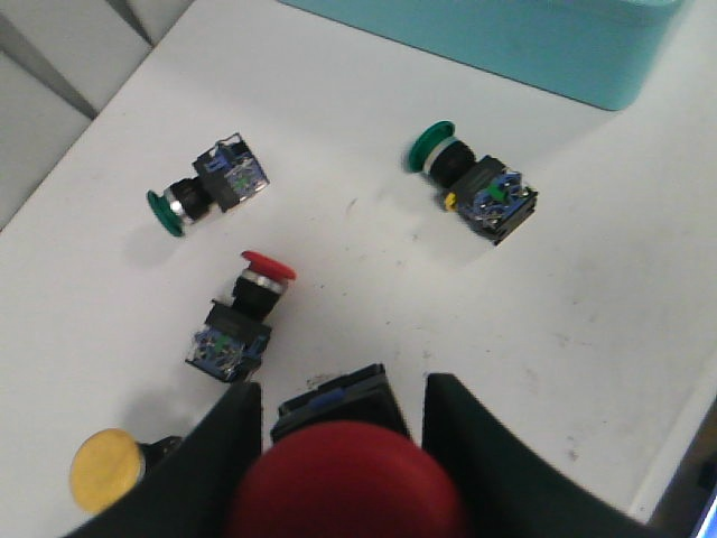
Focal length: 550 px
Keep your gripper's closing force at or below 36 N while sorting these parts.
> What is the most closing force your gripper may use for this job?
36 N
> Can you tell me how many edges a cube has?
A cube has twelve edges.
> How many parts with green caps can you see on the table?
There are two parts with green caps.
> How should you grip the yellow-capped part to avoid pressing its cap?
Gently, by its black body
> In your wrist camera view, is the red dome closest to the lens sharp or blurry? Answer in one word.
Blurry
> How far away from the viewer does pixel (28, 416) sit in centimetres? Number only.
36.5
